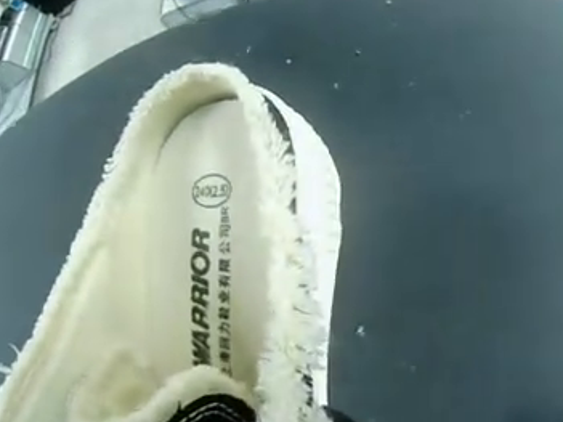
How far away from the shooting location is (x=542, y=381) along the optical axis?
17.6 cm

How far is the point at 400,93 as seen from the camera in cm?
22.8

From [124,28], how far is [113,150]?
1.417m

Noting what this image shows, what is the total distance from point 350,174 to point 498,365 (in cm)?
17.4

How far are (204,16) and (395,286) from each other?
0.288m

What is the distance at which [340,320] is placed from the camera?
21.9 cm

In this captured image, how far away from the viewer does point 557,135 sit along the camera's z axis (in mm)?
197

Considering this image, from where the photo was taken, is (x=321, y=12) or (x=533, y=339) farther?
(x=321, y=12)

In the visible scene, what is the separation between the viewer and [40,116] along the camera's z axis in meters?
0.324

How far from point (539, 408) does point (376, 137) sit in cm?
24.5

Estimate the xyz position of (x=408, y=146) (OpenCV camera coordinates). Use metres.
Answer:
(0.086, -0.048, 0.222)

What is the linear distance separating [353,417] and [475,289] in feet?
0.421

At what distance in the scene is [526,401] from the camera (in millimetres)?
177

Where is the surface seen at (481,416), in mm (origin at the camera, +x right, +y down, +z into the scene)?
(150, 145, 185)

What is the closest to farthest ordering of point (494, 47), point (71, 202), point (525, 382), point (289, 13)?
point (525, 382)
point (494, 47)
point (289, 13)
point (71, 202)

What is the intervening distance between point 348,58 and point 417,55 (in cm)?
5.3

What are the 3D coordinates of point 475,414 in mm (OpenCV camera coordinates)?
(145, 144, 187)

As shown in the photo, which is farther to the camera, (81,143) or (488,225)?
(81,143)

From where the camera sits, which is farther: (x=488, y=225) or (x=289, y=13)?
(x=289, y=13)

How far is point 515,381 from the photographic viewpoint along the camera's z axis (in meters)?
0.183

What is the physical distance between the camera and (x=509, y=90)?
8.27 inches

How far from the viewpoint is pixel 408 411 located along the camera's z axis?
200 mm

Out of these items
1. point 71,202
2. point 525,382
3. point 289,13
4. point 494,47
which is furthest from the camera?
point 71,202
